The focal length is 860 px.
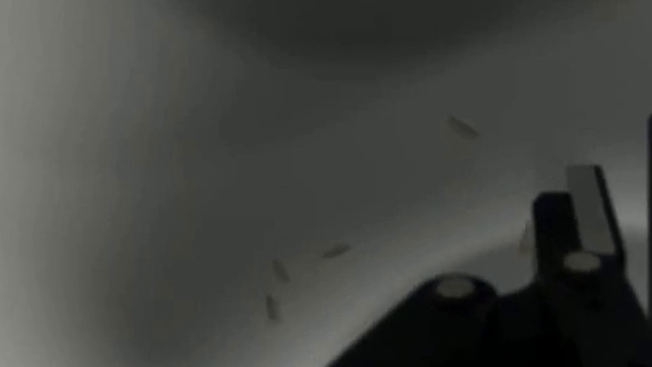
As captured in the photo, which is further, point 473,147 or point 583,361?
point 473,147

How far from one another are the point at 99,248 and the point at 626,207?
0.458ft

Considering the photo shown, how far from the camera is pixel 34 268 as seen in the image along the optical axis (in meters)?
0.248

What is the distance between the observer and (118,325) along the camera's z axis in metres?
0.247

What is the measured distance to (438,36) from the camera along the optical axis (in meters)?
0.220

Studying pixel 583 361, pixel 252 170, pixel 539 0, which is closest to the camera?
pixel 583 361

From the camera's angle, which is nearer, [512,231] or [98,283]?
[512,231]

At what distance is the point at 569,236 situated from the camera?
13.3 centimetres

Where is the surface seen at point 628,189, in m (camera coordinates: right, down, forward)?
(0.080, 0.002, 0.217)

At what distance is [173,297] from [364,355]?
0.140 metres

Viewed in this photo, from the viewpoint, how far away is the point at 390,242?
231 millimetres

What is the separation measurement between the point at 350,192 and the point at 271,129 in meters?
0.026

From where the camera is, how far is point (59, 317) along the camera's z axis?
9.82 inches

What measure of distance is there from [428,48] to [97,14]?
8.5cm

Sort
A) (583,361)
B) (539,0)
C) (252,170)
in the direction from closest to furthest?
(583,361)
(539,0)
(252,170)

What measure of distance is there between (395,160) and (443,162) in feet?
0.041

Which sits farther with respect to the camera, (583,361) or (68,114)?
(68,114)

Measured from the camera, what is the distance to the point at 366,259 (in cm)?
23.3

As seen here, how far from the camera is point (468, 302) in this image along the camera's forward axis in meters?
0.118

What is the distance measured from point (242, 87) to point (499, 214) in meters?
0.075

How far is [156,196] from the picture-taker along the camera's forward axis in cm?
24.0

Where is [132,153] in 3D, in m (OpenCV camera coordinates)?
(-0.049, -0.008, 0.239)

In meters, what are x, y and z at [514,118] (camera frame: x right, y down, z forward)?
(0.049, -0.017, 0.220)
